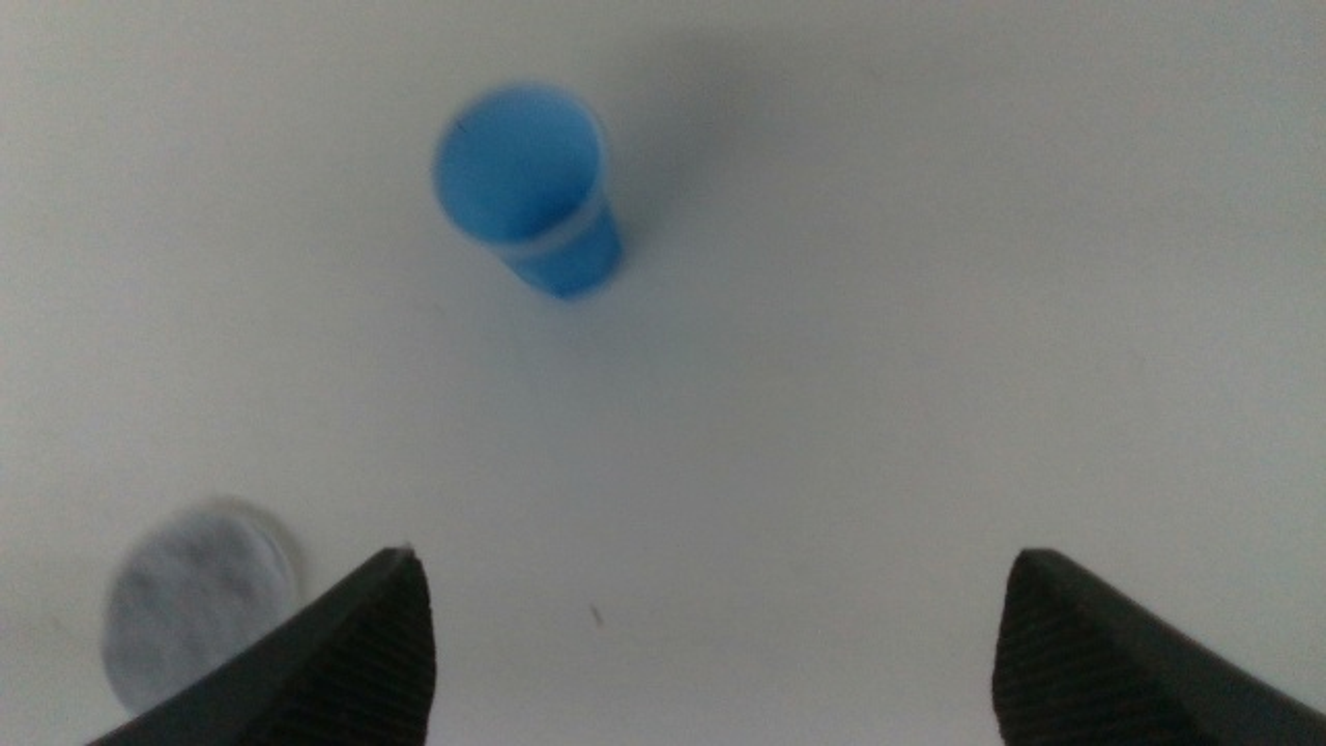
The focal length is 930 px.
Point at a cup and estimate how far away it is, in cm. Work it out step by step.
Pixel: (527, 187)
Edge pixels: (507, 88), (539, 288)
Span in pixels = √((539 - 507)² + (288 - 88)²) = 203 px
True span ≈ 8.2 cm
Distance from the camera = focal length · true span / span in pixels = 930 · 8.2 / 203 = 37.6 cm
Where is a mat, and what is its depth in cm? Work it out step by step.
Pixel: (202, 597)
Edge pixels: (103, 654), (275, 539)
Span in pixels = √((275 - 103)² + (654 - 539)²) = 207 px
True span ≈ 8.8 cm
Distance from the camera = focal length · true span / span in pixels = 930 · 8.8 / 207 = 39.5 cm
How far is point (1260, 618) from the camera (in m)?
0.34
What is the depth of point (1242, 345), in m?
0.37
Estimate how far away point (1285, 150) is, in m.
0.39
